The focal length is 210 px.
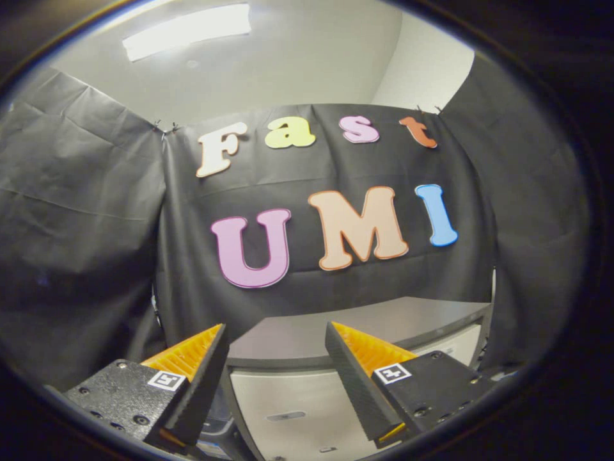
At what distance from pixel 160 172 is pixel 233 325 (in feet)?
2.786

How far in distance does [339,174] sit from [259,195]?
0.317m

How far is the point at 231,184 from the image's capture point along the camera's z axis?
78.9cm

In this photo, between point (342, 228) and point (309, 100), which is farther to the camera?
point (309, 100)

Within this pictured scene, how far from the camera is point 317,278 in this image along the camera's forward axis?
668 millimetres

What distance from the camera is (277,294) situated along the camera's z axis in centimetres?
67.7

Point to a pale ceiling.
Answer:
(272, 64)

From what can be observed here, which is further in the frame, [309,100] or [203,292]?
[309,100]

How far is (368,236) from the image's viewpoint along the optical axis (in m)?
0.676

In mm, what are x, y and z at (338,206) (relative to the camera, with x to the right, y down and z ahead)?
(107, -94, 706)

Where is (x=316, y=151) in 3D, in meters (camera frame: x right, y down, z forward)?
(0.047, -0.377, 0.819)

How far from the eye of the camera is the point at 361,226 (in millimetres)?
685

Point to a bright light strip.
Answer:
(185, 31)

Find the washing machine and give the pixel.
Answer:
(311, 396)

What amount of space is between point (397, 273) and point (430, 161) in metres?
0.609

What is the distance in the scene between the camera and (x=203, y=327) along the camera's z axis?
0.639 metres

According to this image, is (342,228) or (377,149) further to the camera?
(377,149)

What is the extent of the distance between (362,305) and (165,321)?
73.2 centimetres

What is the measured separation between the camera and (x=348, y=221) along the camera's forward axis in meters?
0.690

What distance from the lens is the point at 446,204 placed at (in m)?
0.723
